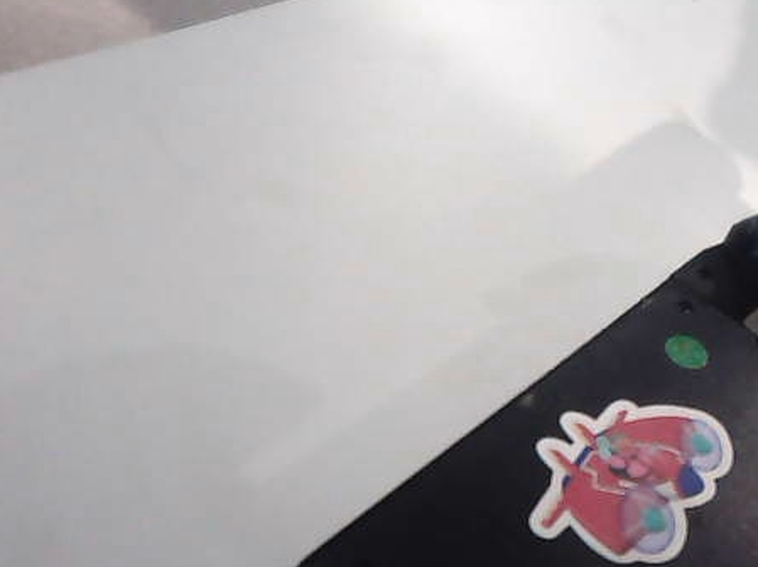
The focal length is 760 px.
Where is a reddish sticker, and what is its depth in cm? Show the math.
Position in the image: (635, 466)
Endpoints: (551, 474), (714, 491)
Apparent size = √((714 − 551)² + (491 − 474)²) = 164 px
Actual size ≈ 3.5 cm
Distance = focal length × actual size ÷ apparent size = 760 × 3.5 ÷ 164 = 16.2 cm
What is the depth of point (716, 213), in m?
0.26
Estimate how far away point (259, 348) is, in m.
0.18
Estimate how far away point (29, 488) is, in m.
0.15
